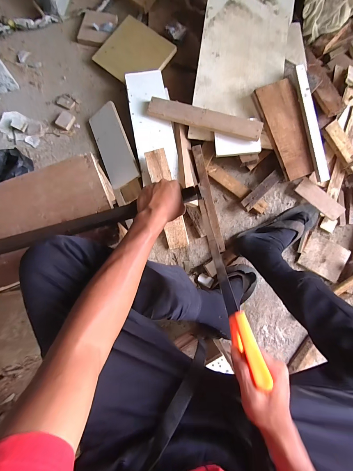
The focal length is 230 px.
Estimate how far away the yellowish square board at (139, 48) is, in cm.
77.8
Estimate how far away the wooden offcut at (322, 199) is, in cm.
73.3
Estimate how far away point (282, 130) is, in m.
0.69
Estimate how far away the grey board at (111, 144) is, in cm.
71.3
